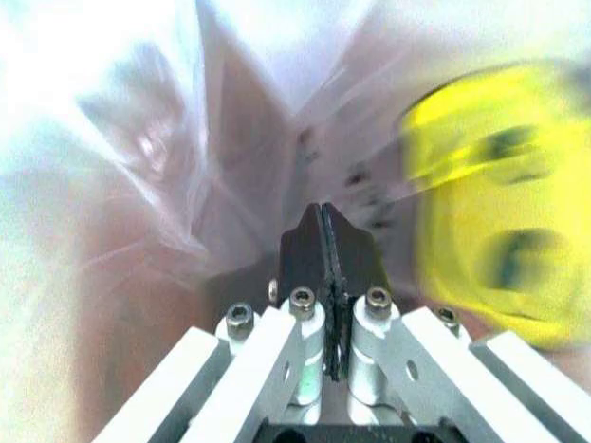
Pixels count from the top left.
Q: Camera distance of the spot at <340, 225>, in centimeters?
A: Looks like 12.5 centimeters.
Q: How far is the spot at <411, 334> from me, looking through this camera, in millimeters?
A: 73 millimeters from the camera.
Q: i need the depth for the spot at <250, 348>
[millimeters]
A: Looks like 72 millimeters.
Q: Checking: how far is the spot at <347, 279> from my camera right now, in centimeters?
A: Roughly 10.1 centimeters from the viewpoint.
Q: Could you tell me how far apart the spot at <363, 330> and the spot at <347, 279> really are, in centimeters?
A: Roughly 1.6 centimeters.
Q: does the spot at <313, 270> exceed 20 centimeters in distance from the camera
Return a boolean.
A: False
